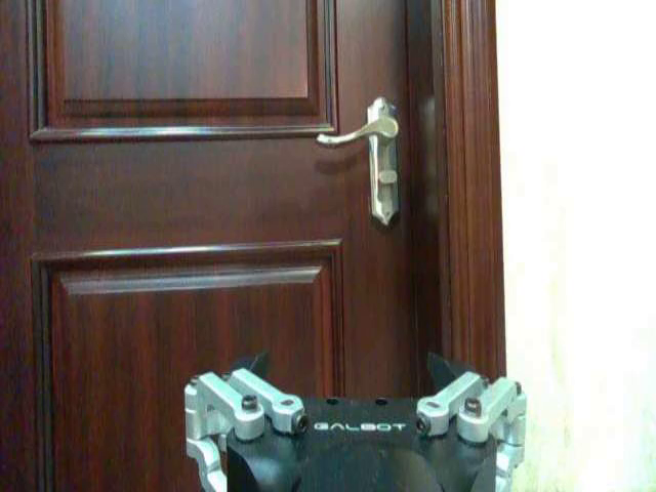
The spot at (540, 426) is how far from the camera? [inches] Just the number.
17.4
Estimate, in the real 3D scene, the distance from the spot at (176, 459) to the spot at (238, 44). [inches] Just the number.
19.2
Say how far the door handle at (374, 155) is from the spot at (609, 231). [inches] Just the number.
13.1
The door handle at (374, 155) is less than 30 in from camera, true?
yep
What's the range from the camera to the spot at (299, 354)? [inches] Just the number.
20.5
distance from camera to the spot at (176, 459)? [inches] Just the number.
19.9
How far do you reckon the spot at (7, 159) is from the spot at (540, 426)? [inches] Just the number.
31.5
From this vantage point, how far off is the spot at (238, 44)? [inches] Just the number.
20.3
